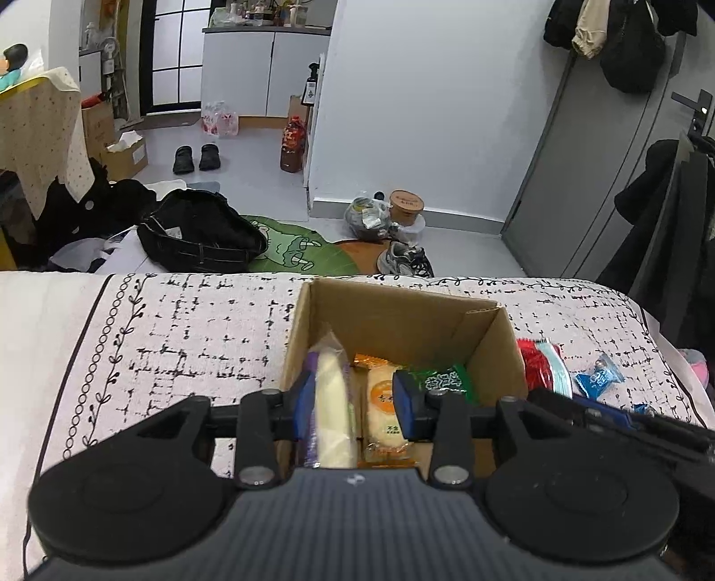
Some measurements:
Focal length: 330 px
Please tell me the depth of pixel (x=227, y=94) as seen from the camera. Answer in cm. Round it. Looks like 190 centimeters.
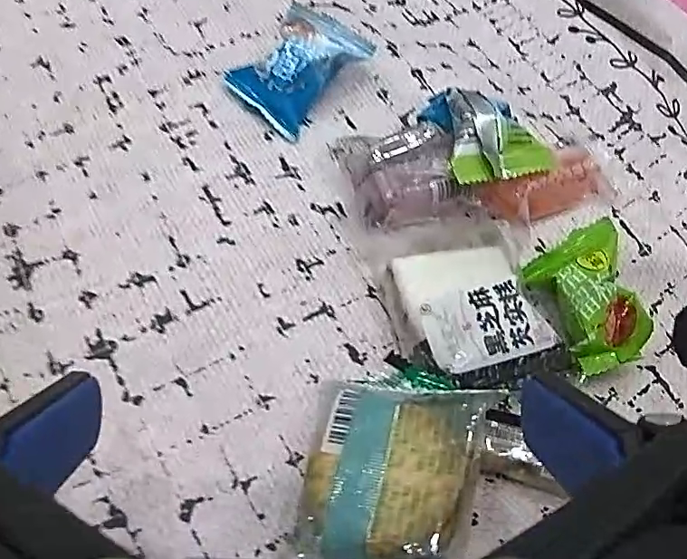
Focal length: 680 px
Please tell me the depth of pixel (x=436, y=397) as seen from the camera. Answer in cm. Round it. Looks like 21 centimeters.
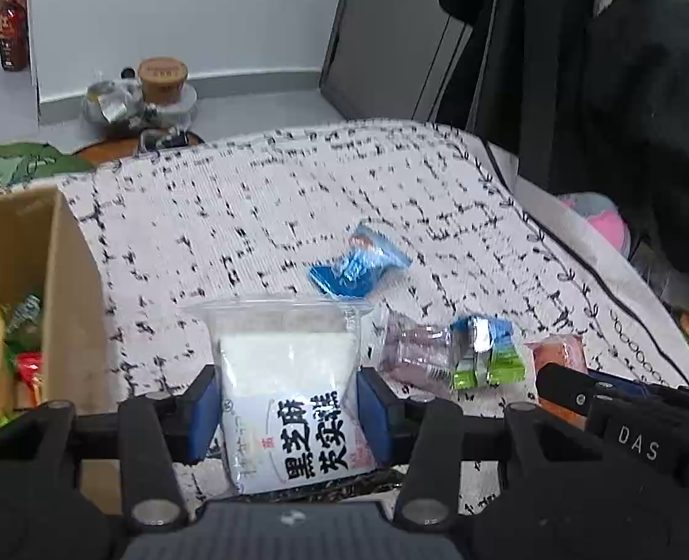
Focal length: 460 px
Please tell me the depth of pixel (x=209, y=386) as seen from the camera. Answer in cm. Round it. Looks like 12 centimeters.
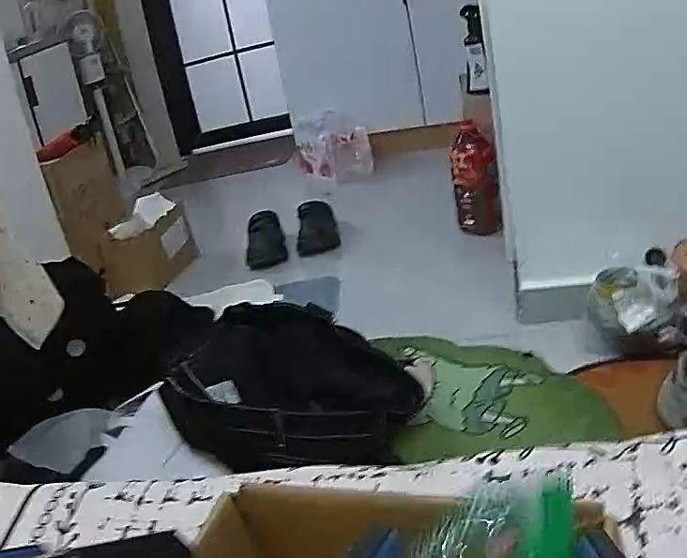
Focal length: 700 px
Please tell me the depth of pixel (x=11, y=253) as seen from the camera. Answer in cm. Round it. Looks like 94 centimeters.
